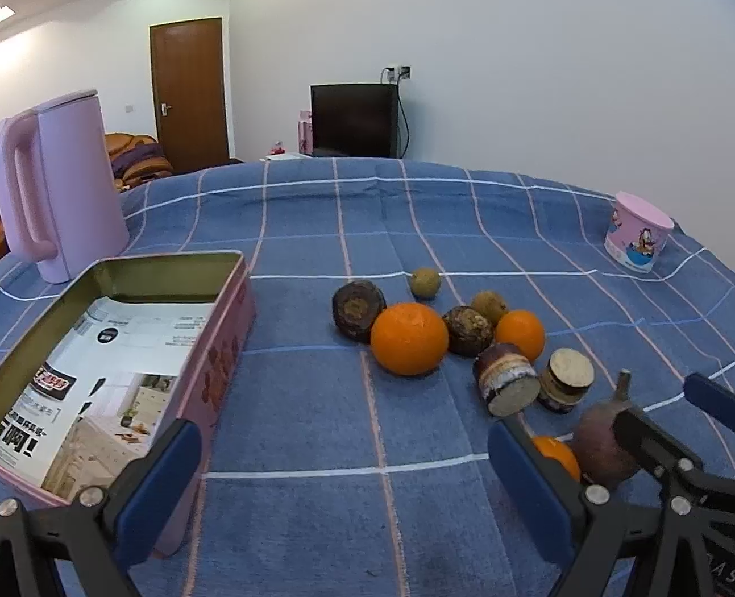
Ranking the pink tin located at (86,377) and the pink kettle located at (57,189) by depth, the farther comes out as the pink kettle.
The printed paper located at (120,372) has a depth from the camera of 7.5 inches.
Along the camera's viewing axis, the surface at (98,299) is 9.4 inches out.
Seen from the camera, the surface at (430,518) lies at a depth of 5.2 inches.
